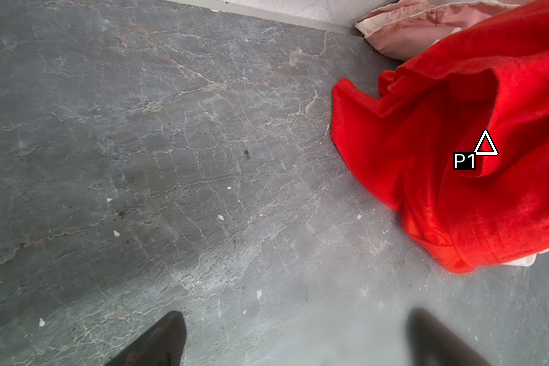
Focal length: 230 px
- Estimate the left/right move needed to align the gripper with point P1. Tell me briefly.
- The left/right gap between the gripper fingers and point P1 measures 0.160 m right.
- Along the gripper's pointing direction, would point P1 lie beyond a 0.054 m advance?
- yes
